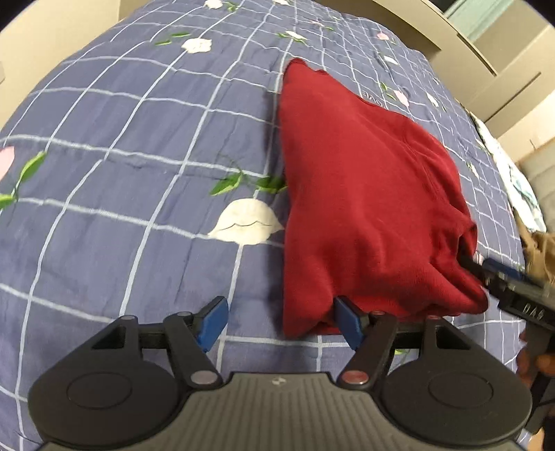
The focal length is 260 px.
Question: Depth order question: does the spot at pixel [136, 71] come after the spot at pixel [240, 328] going away from the camera?
Answer: Yep

Question: What's the camera depth reading for the spot at pixel [343, 141]?
Answer: 18.0 centimeters

Question: Depth estimate for the spot at pixel [236, 223], please.
Answer: 18.5 centimeters

Question: Is the spot at pixel [179, 170] at less than 8.1 centimeters from the camera?
Answer: Nope

